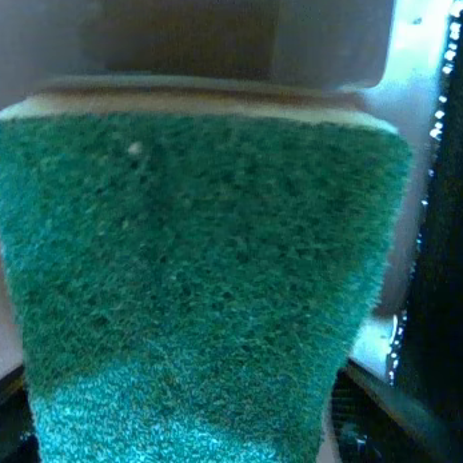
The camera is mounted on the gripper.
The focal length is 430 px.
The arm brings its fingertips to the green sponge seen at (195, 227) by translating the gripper 0 inches to the right, 2 inches up and 1 inch back.
